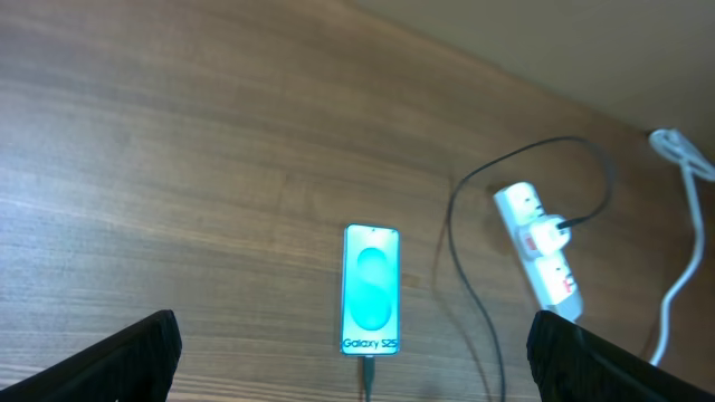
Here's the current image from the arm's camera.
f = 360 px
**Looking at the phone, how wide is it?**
About 2.7in

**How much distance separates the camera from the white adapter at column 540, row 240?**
About 19.0in

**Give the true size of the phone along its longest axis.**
About 5.7in

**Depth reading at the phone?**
About 17.1in

